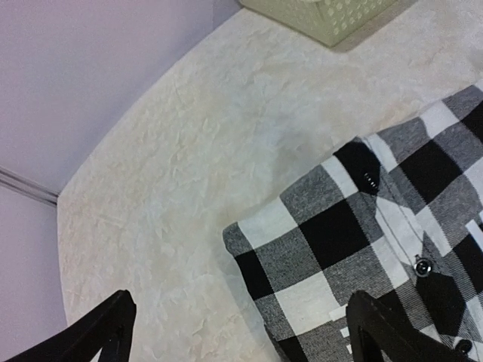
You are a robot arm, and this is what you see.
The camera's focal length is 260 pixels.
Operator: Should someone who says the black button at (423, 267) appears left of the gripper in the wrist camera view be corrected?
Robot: yes
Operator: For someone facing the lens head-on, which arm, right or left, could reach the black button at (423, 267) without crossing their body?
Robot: left
